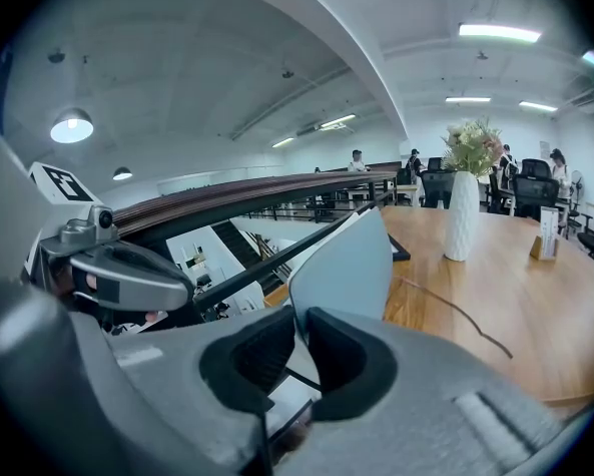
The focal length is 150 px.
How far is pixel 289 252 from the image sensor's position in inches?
19.16

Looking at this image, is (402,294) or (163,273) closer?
(163,273)

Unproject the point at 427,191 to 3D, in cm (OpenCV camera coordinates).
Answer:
(163.6, -56.9, 150.4)

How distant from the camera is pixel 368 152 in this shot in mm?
4440

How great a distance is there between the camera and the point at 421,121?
10.138 feet

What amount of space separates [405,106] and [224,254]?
6653 millimetres

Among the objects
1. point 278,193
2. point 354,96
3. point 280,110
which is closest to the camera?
point 278,193

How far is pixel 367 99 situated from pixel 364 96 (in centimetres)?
19.3

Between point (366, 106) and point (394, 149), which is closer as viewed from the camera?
point (366, 106)

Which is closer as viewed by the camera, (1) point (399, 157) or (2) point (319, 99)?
(2) point (319, 99)

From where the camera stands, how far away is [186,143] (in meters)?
3.745

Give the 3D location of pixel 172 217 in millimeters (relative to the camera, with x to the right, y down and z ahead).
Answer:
(-226, -35, 230)

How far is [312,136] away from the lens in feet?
16.786

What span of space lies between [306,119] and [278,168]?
2.165 metres

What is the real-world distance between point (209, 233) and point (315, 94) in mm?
4425

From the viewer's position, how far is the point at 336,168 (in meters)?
5.026

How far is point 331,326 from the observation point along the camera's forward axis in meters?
0.081

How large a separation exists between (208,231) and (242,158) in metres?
3.432

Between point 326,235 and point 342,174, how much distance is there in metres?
0.302

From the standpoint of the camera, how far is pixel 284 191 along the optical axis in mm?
421

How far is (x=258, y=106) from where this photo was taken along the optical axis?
11.012ft

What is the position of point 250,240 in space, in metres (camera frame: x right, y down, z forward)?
(-1.432, 0.066, 4.610)

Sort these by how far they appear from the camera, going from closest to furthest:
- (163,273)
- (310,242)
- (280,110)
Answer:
(163,273), (310,242), (280,110)
